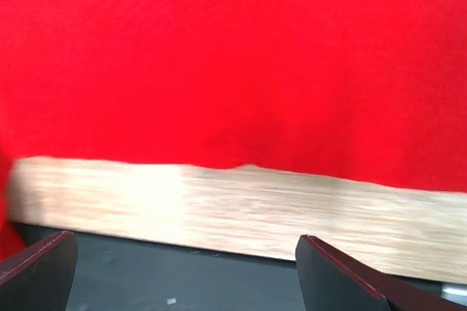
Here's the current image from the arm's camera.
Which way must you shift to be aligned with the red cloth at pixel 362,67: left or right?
Right

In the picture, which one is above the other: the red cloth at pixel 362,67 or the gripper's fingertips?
The red cloth at pixel 362,67

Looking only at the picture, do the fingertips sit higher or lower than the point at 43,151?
Lower

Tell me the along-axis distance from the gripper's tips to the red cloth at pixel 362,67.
86 millimeters

